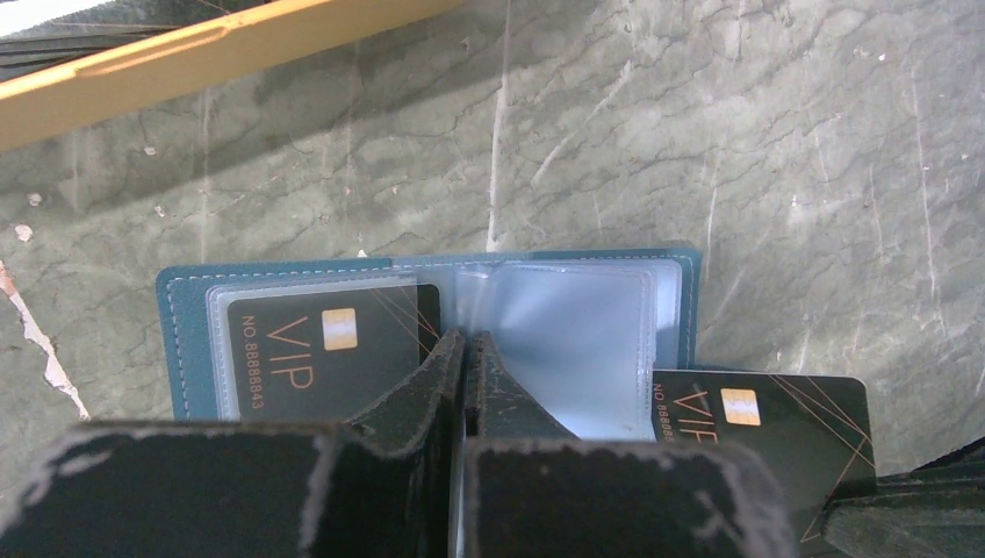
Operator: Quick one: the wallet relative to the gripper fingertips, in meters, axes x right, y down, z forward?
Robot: (-0.044, -0.003, -0.018)
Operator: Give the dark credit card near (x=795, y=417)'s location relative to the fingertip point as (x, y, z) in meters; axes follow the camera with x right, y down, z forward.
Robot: (0.083, 0.017, -0.024)
